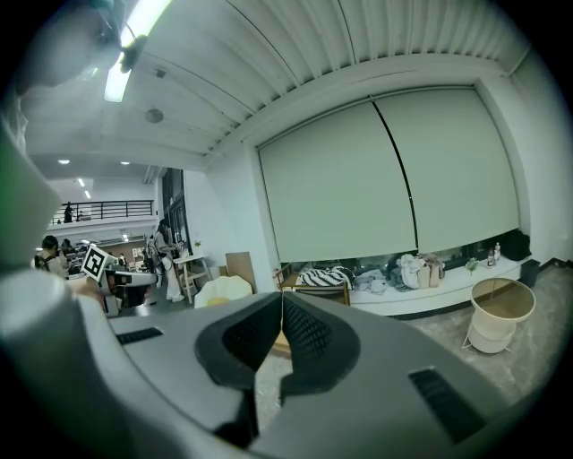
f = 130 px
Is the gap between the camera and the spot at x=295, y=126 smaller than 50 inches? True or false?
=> False.
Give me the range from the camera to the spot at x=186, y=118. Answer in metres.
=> 1.337
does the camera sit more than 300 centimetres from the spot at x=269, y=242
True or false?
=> False.
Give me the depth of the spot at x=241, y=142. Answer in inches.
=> 76.7
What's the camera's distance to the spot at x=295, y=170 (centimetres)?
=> 174.8
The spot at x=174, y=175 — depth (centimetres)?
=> 440.4
